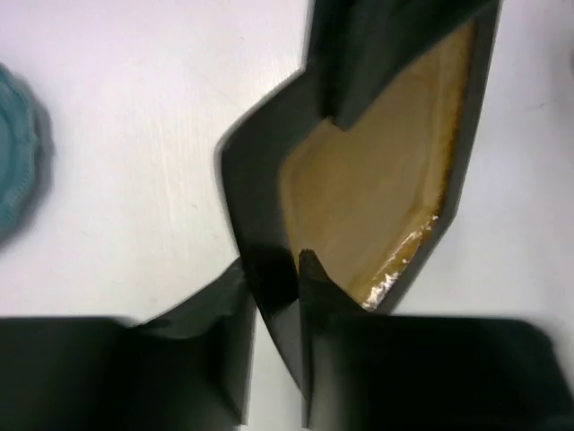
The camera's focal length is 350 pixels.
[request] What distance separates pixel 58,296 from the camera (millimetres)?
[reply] 321
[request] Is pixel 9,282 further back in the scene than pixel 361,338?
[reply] yes
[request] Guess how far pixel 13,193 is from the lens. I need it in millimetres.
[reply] 309
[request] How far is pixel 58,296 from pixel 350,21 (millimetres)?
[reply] 346
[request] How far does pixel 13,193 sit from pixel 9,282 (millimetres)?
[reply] 85
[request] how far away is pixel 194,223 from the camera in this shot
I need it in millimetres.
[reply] 313
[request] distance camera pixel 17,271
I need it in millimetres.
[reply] 326
